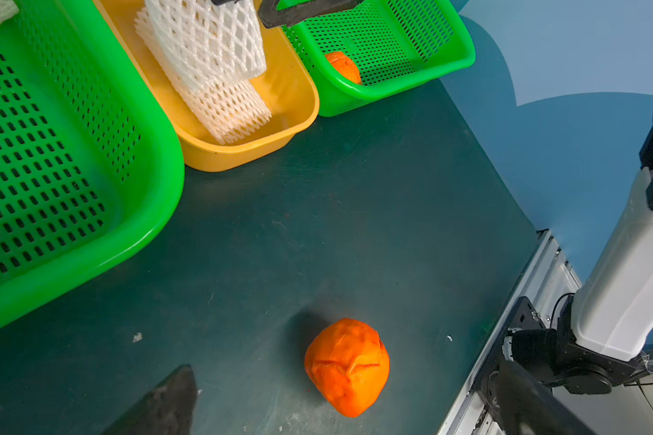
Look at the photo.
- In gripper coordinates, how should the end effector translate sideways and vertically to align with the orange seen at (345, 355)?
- 0.2 cm left, 14.4 cm down.
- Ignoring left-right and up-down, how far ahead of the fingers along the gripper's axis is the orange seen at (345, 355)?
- 10.6 cm.
